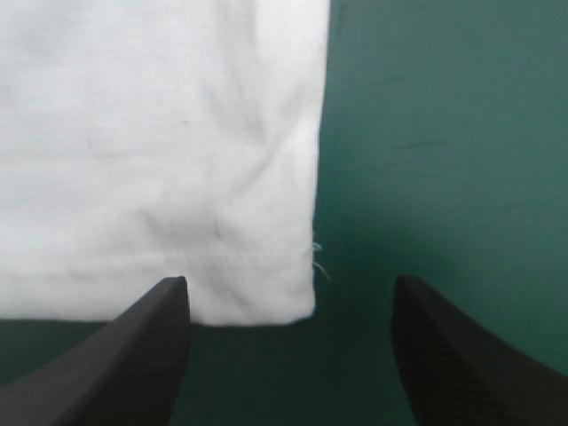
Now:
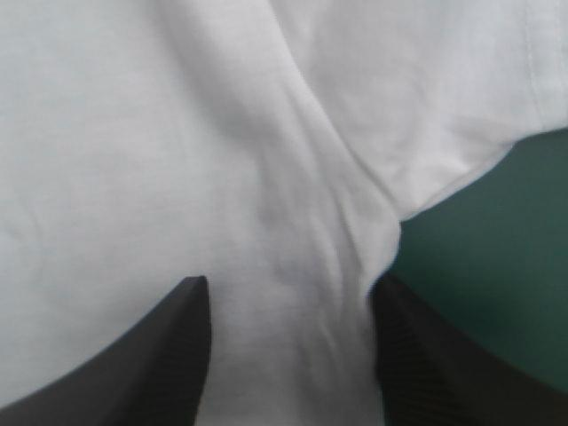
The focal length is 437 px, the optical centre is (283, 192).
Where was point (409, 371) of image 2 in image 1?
on the gripper
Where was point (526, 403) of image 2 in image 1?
on the gripper
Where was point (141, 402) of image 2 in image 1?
on the gripper
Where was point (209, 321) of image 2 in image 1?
on the gripper
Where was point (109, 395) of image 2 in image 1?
on the gripper
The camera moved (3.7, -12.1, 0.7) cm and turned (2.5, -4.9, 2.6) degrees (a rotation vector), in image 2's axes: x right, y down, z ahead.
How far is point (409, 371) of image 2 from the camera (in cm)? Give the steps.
Match in image 1: it moves with the camera, so can't triangulate
Depth by eye ≈ 9.1 cm
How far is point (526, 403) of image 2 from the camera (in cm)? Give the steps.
Match in image 1: it moves with the camera, so can't triangulate
Depth by eye ≈ 6.4 cm
